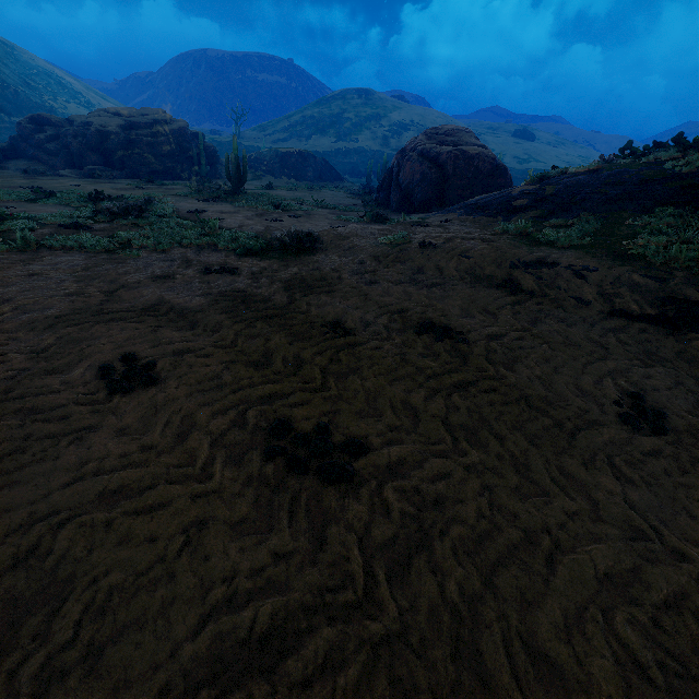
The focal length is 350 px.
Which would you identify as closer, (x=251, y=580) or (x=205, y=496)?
(x=251, y=580)

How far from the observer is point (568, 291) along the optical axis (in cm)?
582

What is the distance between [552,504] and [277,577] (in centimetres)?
193

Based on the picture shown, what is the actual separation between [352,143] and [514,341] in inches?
2795

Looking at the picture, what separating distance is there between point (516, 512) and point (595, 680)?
0.88 metres

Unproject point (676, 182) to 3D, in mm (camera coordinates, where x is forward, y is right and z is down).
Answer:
(8531, 7985, -4066)

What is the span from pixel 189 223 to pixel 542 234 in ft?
33.1

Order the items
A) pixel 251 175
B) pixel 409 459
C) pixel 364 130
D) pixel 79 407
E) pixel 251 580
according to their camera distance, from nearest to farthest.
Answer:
pixel 251 580 → pixel 409 459 → pixel 79 407 → pixel 251 175 → pixel 364 130

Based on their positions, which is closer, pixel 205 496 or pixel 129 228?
pixel 205 496

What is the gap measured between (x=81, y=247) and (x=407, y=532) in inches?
360

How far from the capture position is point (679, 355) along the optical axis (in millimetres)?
4629

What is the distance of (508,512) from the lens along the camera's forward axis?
7.88 ft

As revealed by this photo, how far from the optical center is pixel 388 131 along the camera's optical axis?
68.4 meters

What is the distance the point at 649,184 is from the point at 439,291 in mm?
7442

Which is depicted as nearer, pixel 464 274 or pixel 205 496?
pixel 205 496

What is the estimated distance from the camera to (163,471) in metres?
2.49

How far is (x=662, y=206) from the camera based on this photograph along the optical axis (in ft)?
26.8

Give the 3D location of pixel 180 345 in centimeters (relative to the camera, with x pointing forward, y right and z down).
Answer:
(407, -197, -4)

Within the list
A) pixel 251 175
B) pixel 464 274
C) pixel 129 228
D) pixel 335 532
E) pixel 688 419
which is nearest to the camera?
pixel 335 532

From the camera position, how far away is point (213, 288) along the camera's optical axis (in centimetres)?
597

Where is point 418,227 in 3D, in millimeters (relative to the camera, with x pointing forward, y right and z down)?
(11062, 2195, -3855)

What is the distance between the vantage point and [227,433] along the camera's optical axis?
9.48 ft

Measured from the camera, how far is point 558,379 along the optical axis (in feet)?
12.7
